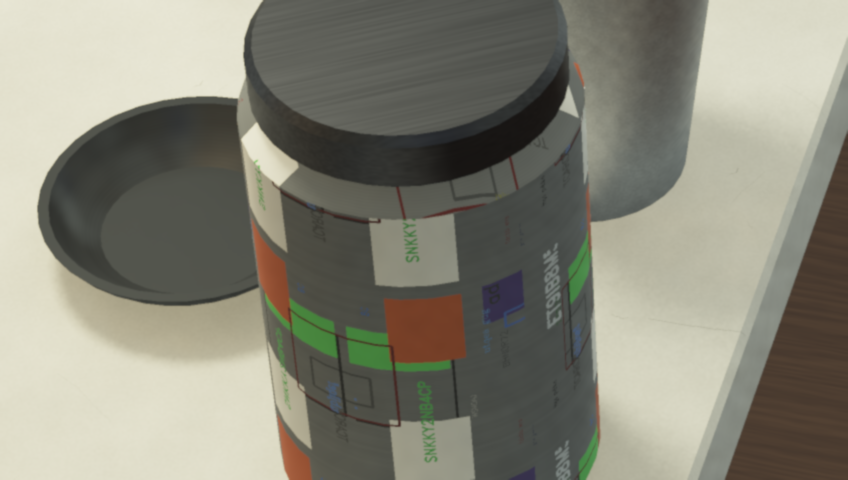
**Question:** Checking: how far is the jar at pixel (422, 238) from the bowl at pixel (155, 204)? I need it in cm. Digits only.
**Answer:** 18.3

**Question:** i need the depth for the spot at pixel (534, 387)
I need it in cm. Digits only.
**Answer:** 87.0

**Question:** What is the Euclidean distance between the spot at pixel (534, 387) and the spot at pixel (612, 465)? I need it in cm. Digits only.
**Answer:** 5.9

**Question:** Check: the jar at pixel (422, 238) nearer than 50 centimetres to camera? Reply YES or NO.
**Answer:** NO

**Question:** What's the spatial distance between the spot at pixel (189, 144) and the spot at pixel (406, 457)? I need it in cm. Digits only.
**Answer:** 16.3

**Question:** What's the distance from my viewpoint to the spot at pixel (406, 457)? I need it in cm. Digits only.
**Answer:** 87.4

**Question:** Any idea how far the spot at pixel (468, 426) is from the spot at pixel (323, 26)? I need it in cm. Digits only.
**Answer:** 10.0

